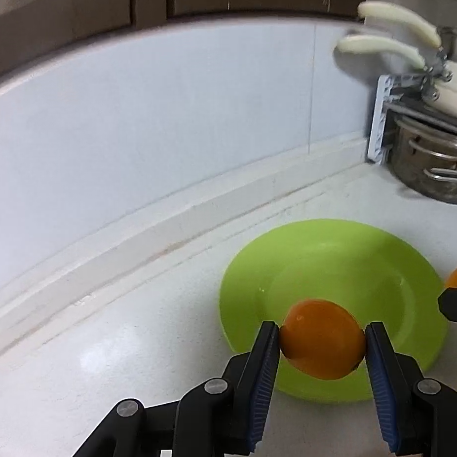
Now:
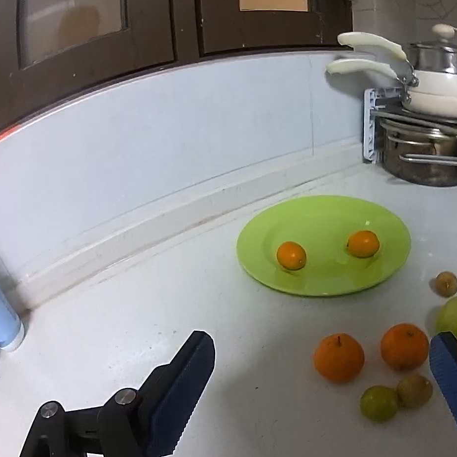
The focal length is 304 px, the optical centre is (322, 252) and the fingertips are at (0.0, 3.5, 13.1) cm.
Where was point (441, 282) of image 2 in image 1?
out of view
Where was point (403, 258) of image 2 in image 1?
[442, 330]
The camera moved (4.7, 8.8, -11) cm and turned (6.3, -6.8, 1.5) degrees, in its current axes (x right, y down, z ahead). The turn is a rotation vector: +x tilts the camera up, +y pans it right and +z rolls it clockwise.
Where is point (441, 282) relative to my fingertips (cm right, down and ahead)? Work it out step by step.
Match in image 1: out of view, so can't triangulate
Estimated depth ~ 30.5 cm
Right of the camera ~ 12.8 cm
Down from the camera ~ 3.1 cm
Offset = (right, down, depth) - fingertips = (12.8, 3.1, 30.5) - (0.0, 3.5, 13.1) = (12.8, -0.4, 17.4) cm
If I closed now, would that point be between the fingertips? no
